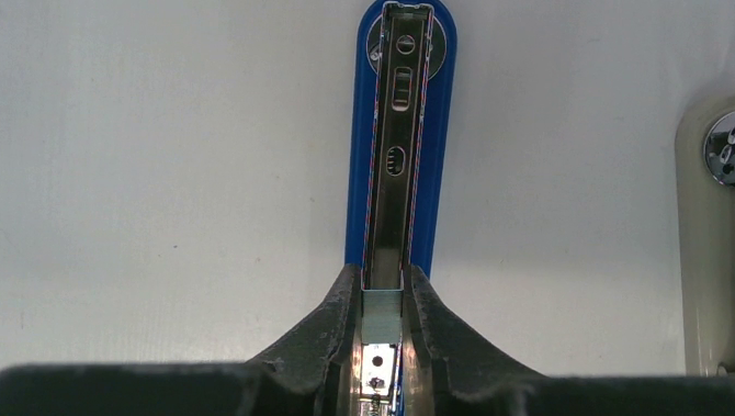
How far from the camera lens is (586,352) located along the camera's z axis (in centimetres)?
18.6

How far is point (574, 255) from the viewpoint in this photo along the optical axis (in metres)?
0.18

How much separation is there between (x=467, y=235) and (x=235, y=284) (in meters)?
0.10

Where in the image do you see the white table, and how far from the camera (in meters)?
(117, 154), 0.192 meters

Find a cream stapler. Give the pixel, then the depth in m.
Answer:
(704,274), 0.177 m

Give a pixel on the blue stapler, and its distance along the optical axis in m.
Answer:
[399,99], 0.148 m

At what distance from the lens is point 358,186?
0.602 ft

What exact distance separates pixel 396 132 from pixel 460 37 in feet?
0.18

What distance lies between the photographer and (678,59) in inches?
6.79

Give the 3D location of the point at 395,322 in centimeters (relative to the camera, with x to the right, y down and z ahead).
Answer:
(0.9, 3.6, 14.8)

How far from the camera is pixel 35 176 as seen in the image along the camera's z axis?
0.20 m

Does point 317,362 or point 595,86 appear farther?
point 595,86

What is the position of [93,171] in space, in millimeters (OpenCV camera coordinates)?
(-109, -14, 193)

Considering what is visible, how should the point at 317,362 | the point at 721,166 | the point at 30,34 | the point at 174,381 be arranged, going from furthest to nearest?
the point at 30,34 → the point at 721,166 → the point at 317,362 → the point at 174,381

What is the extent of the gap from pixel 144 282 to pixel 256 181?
0.208 feet

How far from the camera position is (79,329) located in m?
0.20

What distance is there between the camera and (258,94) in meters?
0.18

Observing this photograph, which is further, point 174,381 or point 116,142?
point 116,142

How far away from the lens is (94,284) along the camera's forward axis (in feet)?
0.65

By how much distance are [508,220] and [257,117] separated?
10.6 cm
